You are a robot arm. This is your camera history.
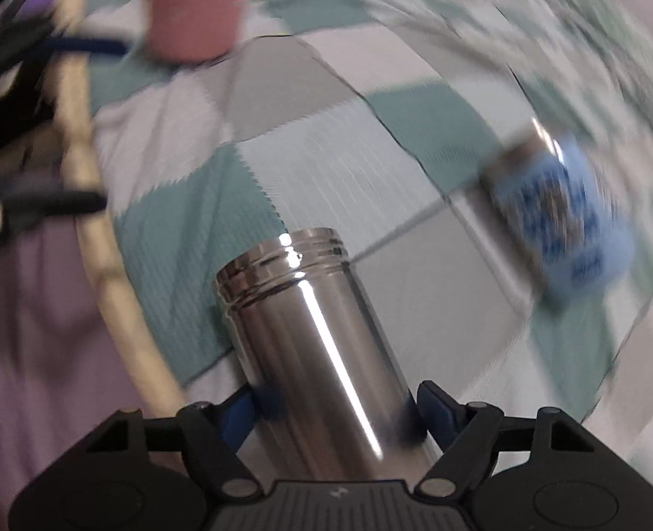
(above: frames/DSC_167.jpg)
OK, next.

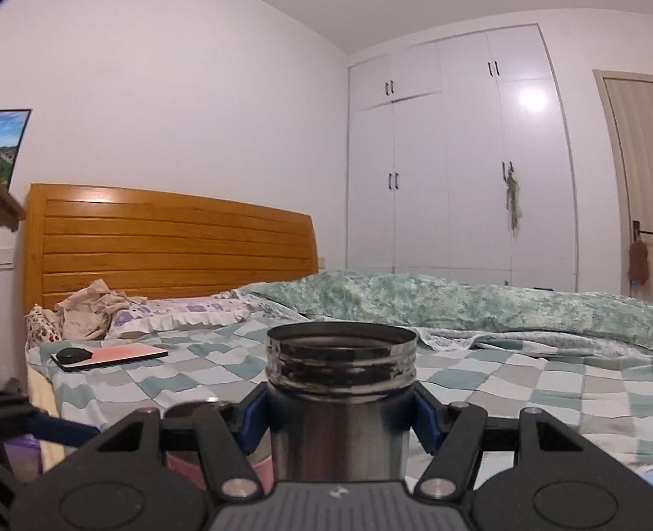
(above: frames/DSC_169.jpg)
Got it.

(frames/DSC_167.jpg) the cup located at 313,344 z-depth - 11 centimetres
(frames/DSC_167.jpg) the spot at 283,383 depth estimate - 11 centimetres
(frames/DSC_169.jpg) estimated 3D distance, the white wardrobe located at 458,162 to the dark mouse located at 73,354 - 225 centimetres
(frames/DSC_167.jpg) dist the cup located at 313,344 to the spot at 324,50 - 25 centimetres
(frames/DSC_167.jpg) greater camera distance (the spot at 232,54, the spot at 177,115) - the spot at 232,54
